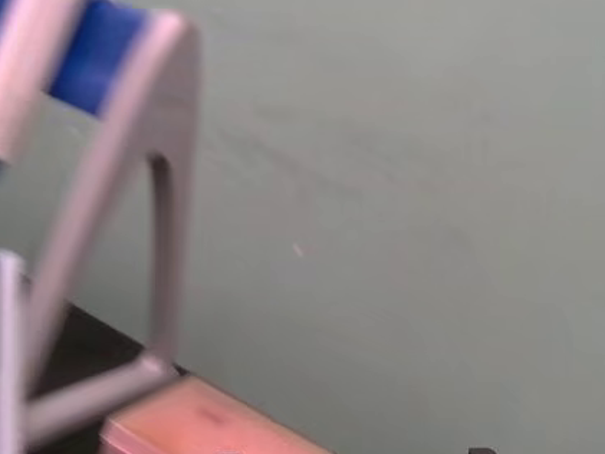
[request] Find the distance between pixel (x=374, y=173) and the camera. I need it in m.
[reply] 0.683
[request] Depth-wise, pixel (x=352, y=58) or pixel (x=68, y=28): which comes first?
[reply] pixel (x=68, y=28)
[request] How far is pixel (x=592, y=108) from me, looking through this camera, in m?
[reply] 0.580
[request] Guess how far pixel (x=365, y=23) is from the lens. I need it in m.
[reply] 0.673
